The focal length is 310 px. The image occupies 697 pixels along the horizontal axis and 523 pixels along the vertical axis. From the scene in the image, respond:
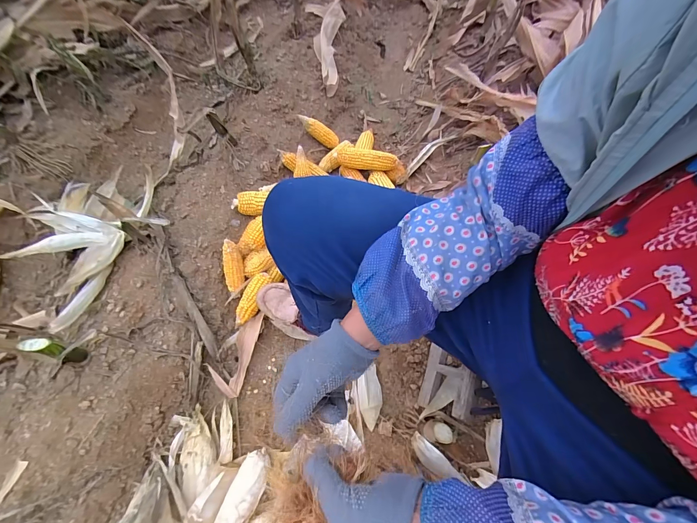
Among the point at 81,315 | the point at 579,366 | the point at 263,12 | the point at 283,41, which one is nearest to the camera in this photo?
the point at 579,366

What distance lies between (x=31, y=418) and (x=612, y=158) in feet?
3.11

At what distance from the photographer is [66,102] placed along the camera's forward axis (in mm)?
1022

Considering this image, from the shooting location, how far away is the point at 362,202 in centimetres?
36.6

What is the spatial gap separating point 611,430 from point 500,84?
101.2cm

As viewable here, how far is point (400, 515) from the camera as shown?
0.764ft

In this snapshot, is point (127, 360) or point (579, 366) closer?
point (579, 366)

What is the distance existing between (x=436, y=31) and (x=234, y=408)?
156.9cm

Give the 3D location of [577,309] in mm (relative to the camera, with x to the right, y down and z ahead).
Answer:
(150, 31, 203)

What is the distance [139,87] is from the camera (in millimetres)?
1089

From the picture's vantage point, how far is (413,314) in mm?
308

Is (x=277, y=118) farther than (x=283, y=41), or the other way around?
(x=283, y=41)

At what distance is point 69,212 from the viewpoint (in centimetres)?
74.7

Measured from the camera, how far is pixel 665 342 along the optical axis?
165 millimetres

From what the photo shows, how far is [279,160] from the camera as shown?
35.44 inches

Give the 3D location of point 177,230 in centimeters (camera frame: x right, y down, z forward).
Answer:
(-43.3, -7.9, 78.6)

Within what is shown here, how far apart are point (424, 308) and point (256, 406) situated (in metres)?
0.53

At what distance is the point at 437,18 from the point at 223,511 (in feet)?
5.87

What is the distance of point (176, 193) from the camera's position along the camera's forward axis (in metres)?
0.89

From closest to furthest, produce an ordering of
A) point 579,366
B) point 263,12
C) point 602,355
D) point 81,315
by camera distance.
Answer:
1. point 602,355
2. point 579,366
3. point 81,315
4. point 263,12

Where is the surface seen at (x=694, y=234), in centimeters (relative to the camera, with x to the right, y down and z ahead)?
(16.0, -1.2, 14.3)

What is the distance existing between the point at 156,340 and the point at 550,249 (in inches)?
29.00

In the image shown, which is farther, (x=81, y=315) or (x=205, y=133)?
(x=205, y=133)
